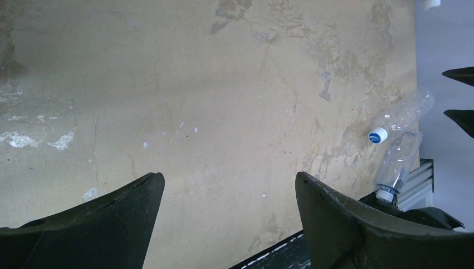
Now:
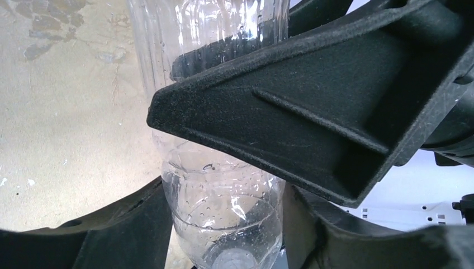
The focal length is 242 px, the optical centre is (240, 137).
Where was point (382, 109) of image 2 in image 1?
moved
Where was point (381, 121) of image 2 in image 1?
moved
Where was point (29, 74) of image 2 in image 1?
[210, 45]
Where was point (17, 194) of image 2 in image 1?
[187, 136]
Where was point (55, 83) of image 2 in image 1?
[223, 55]
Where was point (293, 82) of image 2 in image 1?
out of view
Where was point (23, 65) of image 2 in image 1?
[207, 38]
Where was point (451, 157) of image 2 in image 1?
out of view
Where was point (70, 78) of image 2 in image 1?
[233, 51]
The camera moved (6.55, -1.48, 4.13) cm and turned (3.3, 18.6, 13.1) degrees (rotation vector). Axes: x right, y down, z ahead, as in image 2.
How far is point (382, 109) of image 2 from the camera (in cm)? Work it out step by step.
Match in image 1: it moved, so can't triangulate
Estimated depth ≈ 8.1 cm
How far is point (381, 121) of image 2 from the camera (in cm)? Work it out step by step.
Match in image 1: it moved, so can't triangulate
Estimated depth ≈ 8.1 cm
